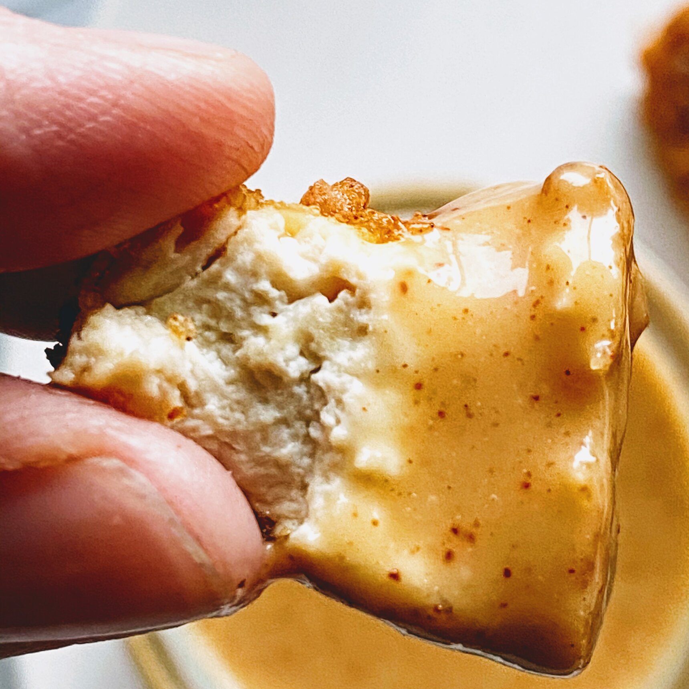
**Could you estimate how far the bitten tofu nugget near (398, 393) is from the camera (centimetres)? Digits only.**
15.0

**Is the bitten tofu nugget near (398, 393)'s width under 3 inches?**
yes

